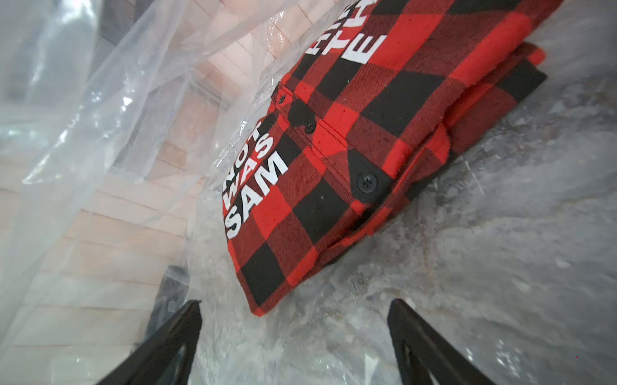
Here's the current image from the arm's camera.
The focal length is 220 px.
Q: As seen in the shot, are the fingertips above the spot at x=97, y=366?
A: yes
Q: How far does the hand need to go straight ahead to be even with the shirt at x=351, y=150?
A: 9.0 cm
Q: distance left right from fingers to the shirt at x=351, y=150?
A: 3.8 cm to the right
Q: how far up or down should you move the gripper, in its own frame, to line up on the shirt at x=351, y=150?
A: 4.2 cm up
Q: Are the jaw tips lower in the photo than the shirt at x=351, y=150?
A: yes
